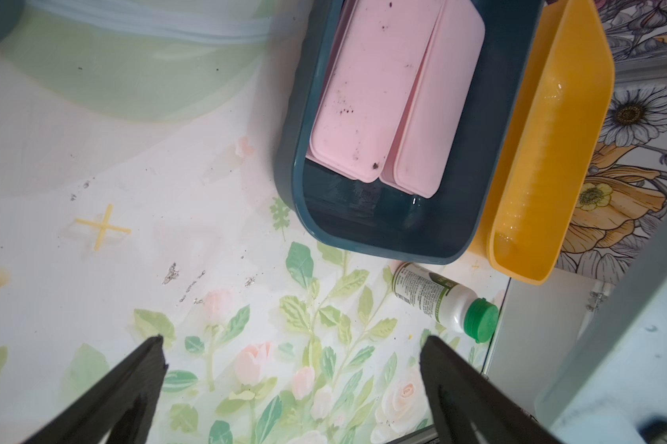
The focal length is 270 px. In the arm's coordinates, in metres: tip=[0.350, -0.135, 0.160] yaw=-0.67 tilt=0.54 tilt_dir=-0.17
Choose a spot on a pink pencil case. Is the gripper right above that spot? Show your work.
Pink pencil case: pixel (418, 155)
Going straight down, the gripper lands at: (213, 230)
Offset right in the image ≈ 0.215 m
Offset up in the image ≈ 0.054 m
Image right, in the arm's axes = (cos(yaw), sin(yaw)) = (cos(-0.67), sin(-0.67)) = (0.784, -0.621)
Image up, in the arm's axes = (-sin(yaw), cos(yaw)) = (0.621, 0.784)
Move = offset right · image right + offset up · image up = 0.215 · (0.784, -0.621) + 0.054 · (0.621, 0.784) = (0.202, -0.091) m
New position = tip + move = (0.350, -0.135) + (0.202, -0.091) = (0.552, -0.226) m
Length of the move = √(0.202² + (-0.091)²) = 0.222 m
Lined up (within 0.02 m)? 0.222 ≥ 0.02, so no
